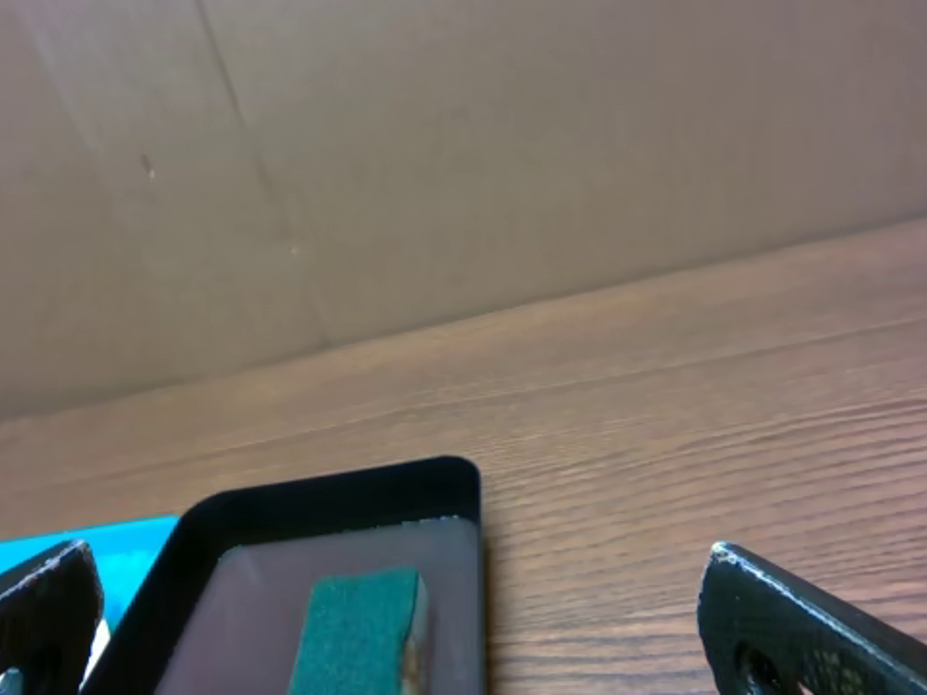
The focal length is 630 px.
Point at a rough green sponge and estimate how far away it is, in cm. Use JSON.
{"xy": [365, 628], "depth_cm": 28.2}
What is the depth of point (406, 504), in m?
0.372
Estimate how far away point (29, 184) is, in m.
0.602
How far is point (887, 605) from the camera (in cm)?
25.4
